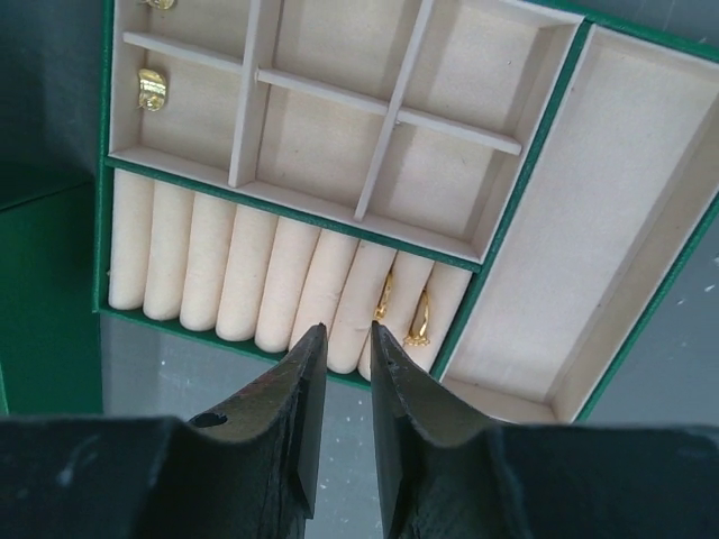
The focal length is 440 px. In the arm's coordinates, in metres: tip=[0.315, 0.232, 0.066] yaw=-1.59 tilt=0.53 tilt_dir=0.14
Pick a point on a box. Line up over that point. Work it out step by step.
Box: at (522, 145)
Where the gripper would land: (356, 298)
Gap right in the picture ≈ 0.057 m
Gap up in the picture ≈ 0.060 m
Picture right, in the arm's axes = (cos(yaw), sin(yaw)) = (cos(-1.59), sin(-1.59)) = (-0.019, -1.000)
Picture up, in the arm's axes = (-sin(yaw), cos(yaw)) = (1.000, -0.019)
Move = gap right × picture right + gap up × picture up = 0.057 × (-0.019, -1.000) + 0.060 × (1.000, -0.019) = (0.059, -0.058) m
New position = tip + move = (0.315, 0.232) + (0.059, -0.058) = (0.374, 0.174) m
Distance to move = √(0.059² + (-0.058)²) = 0.083 m
Lined up before the move (within 0.02 m)? 0.083 ≥ 0.02, so no
